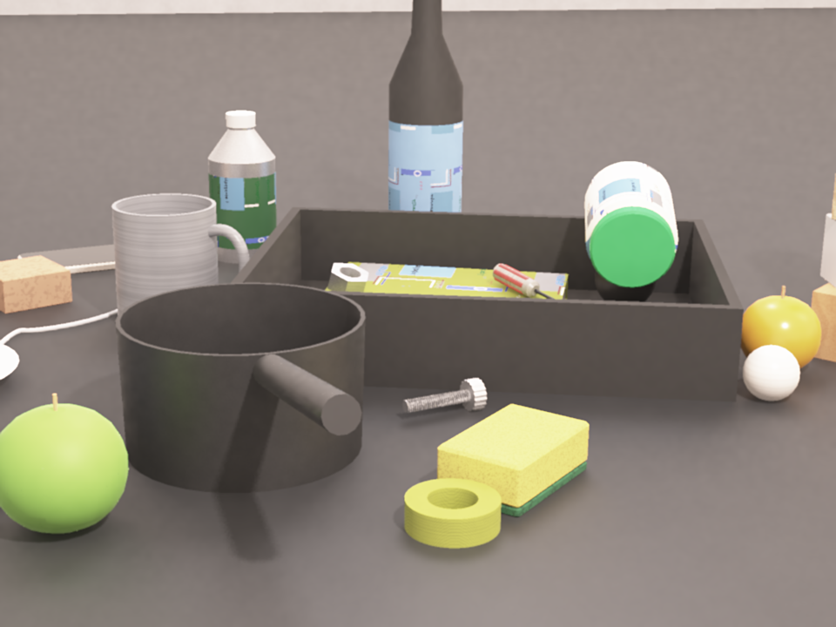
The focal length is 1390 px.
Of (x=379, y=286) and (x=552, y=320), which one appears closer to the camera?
(x=552, y=320)

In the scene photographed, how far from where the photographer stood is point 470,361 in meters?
1.087

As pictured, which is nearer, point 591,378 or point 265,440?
point 265,440

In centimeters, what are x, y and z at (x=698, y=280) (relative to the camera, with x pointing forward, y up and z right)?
(127.5, 3.0, 25.7)

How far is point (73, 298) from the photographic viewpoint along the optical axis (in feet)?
4.353

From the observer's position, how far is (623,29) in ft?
13.004

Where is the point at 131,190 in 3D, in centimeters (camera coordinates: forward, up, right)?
(179.9, 15.9, -37.0)

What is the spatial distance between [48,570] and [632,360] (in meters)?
0.481

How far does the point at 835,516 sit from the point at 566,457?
174 mm

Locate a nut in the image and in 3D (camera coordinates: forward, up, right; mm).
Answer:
(347, 278), at (1229, 31, -62)

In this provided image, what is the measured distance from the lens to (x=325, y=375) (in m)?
0.907

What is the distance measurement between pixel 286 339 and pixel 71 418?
0.243 meters

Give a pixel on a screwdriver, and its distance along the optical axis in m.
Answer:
(517, 281), 1.248 m

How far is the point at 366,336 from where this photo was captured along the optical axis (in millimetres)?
1089

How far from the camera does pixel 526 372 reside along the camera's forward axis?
1085mm

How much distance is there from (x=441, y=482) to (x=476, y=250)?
0.513m

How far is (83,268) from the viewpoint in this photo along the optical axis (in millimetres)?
1411

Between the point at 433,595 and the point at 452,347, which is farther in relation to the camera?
the point at 452,347

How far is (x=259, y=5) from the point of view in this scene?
4354 millimetres
